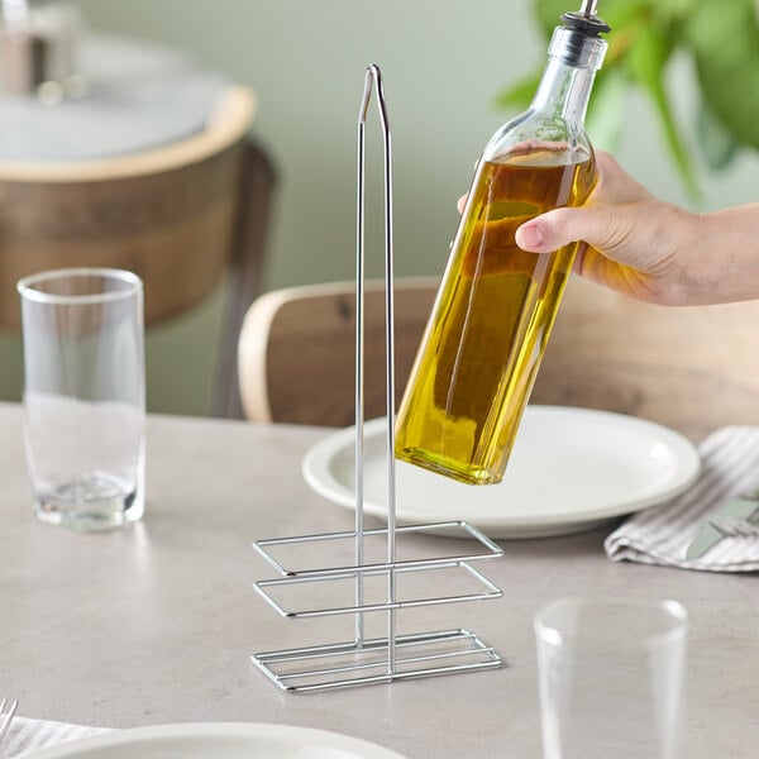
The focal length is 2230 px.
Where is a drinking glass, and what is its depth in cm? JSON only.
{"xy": [84, 395], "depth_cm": 132.5}
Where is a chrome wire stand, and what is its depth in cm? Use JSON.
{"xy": [358, 540], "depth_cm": 115.5}
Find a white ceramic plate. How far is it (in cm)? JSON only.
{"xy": [534, 482], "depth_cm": 141.4}
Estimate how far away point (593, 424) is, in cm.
150.3
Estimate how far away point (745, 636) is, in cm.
119.4
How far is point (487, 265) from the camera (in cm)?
112.7
